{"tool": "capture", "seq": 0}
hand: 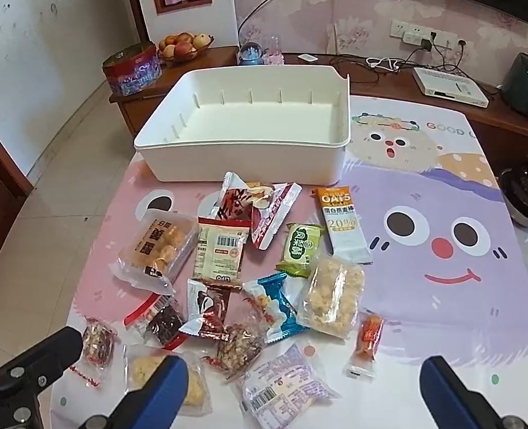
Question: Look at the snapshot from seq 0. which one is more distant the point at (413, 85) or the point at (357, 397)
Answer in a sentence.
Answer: Seen from the camera, of the point at (413, 85) and the point at (357, 397) the further one is the point at (413, 85).

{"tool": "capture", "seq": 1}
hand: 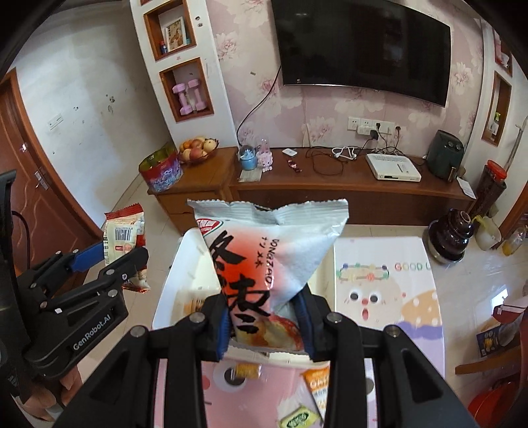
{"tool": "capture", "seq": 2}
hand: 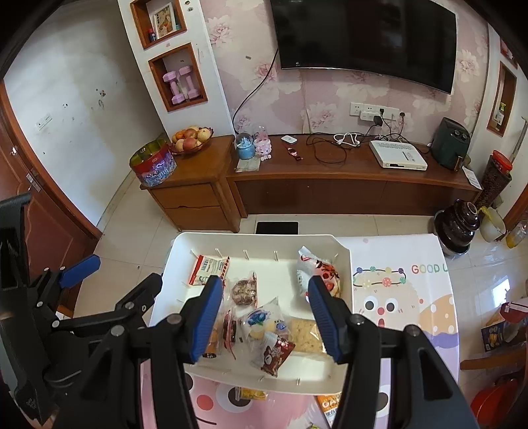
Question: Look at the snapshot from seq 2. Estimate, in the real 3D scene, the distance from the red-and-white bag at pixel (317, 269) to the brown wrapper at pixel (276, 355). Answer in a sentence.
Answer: In the real scene, the red-and-white bag at pixel (317, 269) and the brown wrapper at pixel (276, 355) are separated by 6.0 in, point to point.

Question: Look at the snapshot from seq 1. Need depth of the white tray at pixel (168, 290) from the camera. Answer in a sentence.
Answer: From the lens, the white tray at pixel (168, 290) is about 13.9 in away.

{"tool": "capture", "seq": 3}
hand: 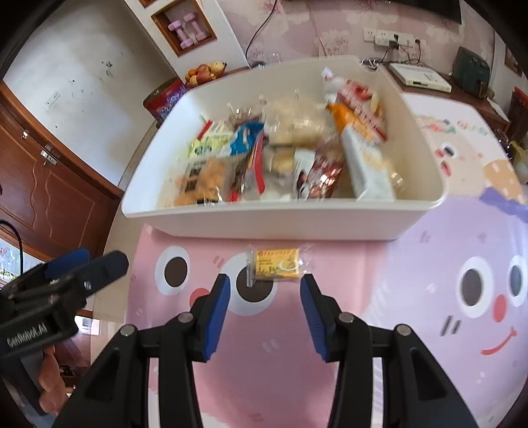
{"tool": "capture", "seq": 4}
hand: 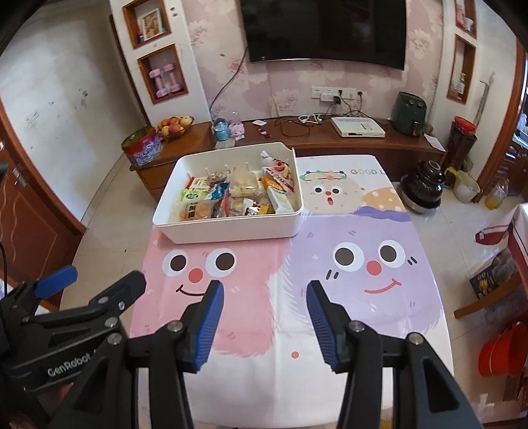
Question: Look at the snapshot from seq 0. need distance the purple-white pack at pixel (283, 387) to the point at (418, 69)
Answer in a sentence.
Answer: The distance from the purple-white pack at pixel (283, 387) to the point at (418, 69) is 58.6 in.

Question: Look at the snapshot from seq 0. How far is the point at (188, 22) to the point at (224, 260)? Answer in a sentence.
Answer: The segment joining the point at (188, 22) and the point at (224, 260) has a length of 55.4 in.

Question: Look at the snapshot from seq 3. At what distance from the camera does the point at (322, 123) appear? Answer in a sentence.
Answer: The estimated depth of the point at (322, 123) from the camera is 6.8 in.

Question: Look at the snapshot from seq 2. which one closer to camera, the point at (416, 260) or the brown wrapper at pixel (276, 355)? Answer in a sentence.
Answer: Depth-wise, of the point at (416, 260) and the brown wrapper at pixel (276, 355), the nearer is the brown wrapper at pixel (276, 355).

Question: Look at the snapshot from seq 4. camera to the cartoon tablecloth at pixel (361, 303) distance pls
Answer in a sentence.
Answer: The distance from the camera to the cartoon tablecloth at pixel (361, 303) is 13.0 in.

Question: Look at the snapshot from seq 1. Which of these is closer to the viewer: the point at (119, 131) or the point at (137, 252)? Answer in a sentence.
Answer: Of the point at (137, 252) and the point at (119, 131), the one nearer the lens is the point at (137, 252).

